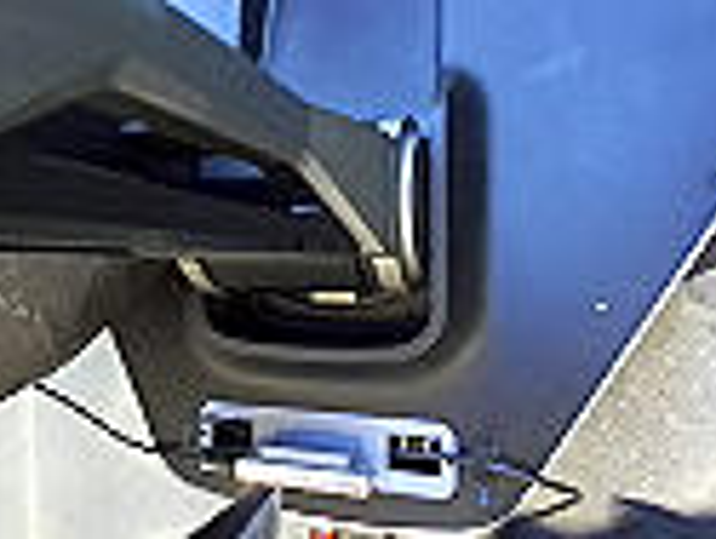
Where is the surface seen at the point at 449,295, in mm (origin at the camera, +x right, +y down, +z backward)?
(66, 19, -373)

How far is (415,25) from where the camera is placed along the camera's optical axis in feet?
1.460

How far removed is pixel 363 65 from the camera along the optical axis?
1.498 ft

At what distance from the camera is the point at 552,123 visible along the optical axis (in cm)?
36.4

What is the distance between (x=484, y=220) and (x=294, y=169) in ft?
0.568

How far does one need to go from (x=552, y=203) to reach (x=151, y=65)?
0.285 metres

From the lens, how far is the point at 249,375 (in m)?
0.436

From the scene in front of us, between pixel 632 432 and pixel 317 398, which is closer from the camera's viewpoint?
pixel 317 398

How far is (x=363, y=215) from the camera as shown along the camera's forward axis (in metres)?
0.285

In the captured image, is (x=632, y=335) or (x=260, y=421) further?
(x=260, y=421)

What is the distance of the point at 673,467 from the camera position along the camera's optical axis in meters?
0.590

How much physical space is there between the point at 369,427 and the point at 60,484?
2.728 feet

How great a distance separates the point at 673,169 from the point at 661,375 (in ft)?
1.180

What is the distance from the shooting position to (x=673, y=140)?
0.340 m

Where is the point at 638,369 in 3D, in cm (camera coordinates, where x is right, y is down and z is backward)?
(33.4, 12.0, -60.5)

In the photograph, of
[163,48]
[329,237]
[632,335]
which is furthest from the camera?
[632,335]

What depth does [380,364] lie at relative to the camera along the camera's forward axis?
1.271ft

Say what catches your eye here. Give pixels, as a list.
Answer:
- jointed bar [100, 163]
